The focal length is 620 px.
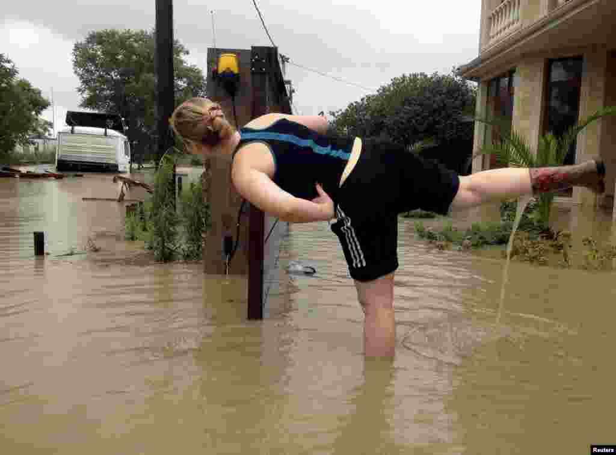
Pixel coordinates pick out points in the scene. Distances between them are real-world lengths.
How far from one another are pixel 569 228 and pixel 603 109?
1999mm

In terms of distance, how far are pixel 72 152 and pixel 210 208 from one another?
68.4ft

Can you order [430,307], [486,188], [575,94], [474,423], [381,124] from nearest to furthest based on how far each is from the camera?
[474,423]
[486,188]
[430,307]
[575,94]
[381,124]

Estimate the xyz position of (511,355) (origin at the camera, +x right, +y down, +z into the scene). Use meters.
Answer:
(1.09, 0.69, 3.32)

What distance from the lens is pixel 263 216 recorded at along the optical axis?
395 cm

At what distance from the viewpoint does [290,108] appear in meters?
10.0

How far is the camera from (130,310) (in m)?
4.23

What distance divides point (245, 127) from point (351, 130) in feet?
88.7

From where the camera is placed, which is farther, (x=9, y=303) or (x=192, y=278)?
(x=192, y=278)

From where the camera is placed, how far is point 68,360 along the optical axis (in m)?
3.19

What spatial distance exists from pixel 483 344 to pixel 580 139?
33.7 feet

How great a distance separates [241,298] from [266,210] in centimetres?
208

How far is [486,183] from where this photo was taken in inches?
120

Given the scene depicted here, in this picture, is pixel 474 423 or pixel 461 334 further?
pixel 461 334

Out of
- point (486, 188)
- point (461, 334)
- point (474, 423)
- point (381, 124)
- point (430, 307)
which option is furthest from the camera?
point (381, 124)

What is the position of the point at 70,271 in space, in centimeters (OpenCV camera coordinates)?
(-217, 40, 565)

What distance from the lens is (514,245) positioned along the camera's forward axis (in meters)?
6.55

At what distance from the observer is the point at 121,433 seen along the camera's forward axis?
2.36m

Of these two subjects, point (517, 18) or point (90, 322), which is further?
point (517, 18)

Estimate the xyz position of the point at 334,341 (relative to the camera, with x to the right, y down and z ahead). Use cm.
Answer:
(15, 66, 359)

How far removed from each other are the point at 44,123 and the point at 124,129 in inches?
1587

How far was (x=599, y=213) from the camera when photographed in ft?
36.5

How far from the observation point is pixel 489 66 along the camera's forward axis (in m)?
15.6
